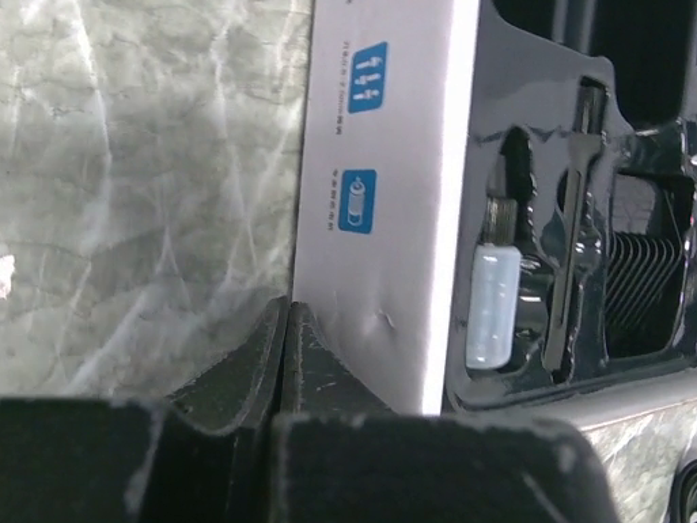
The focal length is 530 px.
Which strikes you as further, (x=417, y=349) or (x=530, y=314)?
(x=530, y=314)

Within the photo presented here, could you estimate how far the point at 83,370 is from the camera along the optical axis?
0.135m

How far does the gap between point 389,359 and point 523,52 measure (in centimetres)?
8.0

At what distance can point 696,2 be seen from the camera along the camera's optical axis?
17.2cm

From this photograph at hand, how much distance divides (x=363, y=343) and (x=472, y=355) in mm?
28

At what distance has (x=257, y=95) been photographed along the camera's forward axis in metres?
0.150

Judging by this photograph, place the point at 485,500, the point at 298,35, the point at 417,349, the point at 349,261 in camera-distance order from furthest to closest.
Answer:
the point at 298,35, the point at 349,261, the point at 417,349, the point at 485,500

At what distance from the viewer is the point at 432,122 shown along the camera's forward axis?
0.110 m

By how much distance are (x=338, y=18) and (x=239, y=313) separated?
0.288 feet

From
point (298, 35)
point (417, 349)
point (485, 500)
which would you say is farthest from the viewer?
point (298, 35)

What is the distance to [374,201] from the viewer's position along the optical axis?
126 mm

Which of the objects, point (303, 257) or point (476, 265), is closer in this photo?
point (476, 265)

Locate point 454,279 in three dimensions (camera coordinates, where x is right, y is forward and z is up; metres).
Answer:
(0.024, 0.122, -0.004)

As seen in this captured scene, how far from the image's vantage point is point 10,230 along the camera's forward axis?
120mm

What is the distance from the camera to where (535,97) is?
135 mm

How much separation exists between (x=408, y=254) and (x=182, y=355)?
0.244 feet

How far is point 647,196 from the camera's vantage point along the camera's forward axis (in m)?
0.178

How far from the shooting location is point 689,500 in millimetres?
329

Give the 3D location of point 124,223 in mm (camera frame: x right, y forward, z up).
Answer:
(-58, 135, 10)

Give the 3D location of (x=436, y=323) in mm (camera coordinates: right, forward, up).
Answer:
(18, 112, -13)

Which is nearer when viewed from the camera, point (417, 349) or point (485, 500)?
point (485, 500)

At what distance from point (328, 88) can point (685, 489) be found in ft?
1.088

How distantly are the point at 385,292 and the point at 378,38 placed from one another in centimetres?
6.0
